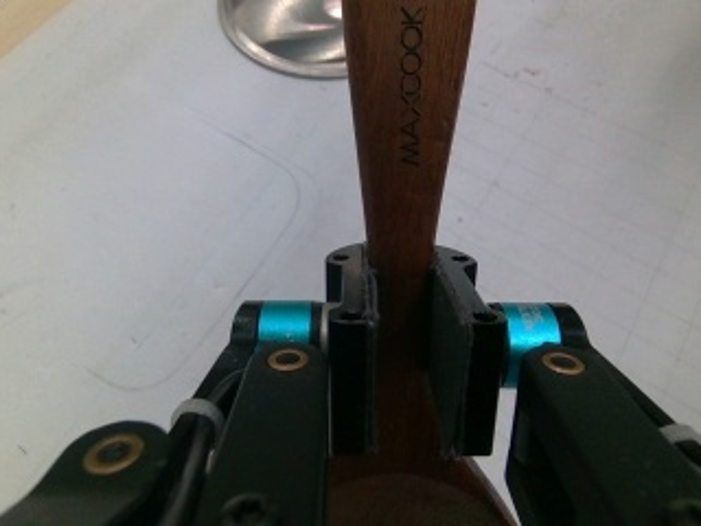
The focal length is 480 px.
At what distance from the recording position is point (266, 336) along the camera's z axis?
81 mm

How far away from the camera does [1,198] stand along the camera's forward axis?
0.876 ft

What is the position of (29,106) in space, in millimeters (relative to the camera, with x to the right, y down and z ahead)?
(-199, -97, 293)

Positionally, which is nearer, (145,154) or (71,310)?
(71,310)

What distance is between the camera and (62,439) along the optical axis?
0.217m

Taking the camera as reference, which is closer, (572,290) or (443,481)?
(443,481)

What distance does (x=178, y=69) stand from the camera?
11.95 inches

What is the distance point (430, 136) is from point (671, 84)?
0.975 ft

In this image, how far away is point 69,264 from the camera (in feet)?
0.823

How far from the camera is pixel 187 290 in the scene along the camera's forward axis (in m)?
0.244

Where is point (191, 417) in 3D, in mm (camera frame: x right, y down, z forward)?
(-21, 20, 63)

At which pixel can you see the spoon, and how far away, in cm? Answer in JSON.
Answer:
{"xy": [408, 141], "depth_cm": 8.4}

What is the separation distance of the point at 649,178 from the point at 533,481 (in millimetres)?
258

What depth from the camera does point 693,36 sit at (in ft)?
1.022

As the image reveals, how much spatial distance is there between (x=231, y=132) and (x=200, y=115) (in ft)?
0.079

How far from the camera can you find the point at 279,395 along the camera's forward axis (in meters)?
0.062

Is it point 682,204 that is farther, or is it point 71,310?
point 682,204

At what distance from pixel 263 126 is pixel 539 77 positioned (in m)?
0.175
